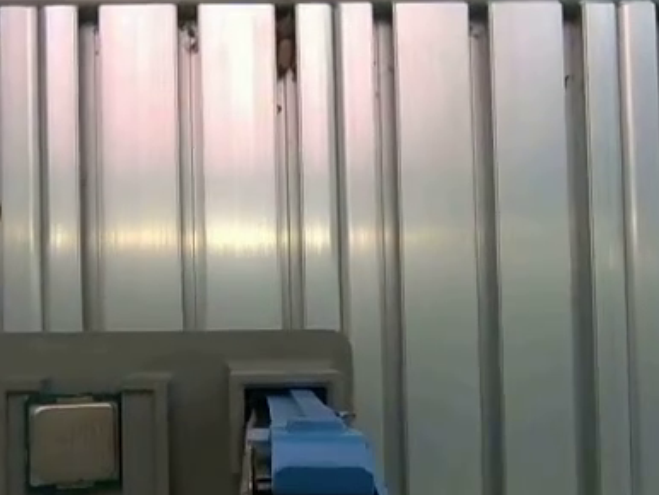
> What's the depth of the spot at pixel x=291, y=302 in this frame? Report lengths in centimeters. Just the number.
27.5
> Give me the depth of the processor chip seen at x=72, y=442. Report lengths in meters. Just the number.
0.239
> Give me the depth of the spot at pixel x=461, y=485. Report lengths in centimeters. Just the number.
27.2
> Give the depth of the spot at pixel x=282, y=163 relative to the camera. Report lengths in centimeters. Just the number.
28.2
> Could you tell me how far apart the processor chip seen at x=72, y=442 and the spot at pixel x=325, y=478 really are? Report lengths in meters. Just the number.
0.162
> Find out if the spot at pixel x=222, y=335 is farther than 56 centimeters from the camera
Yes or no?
no
